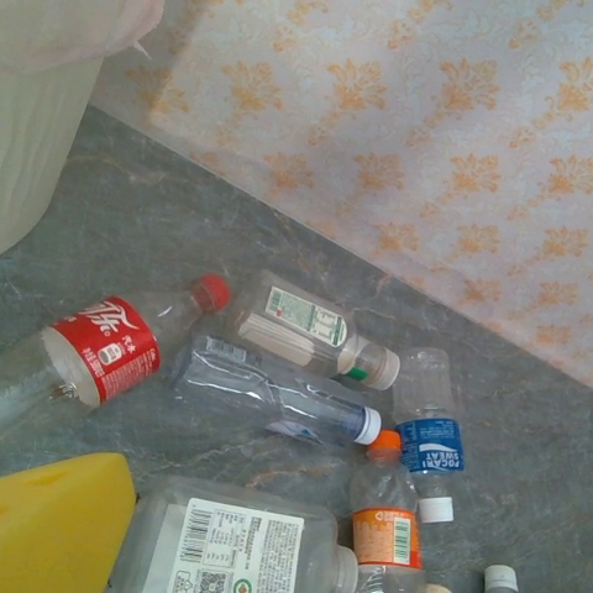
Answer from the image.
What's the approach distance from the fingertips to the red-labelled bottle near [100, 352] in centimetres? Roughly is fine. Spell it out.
Nineteen centimetres
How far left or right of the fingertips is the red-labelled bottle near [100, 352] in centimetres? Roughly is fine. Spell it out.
Seventeen centimetres to the left
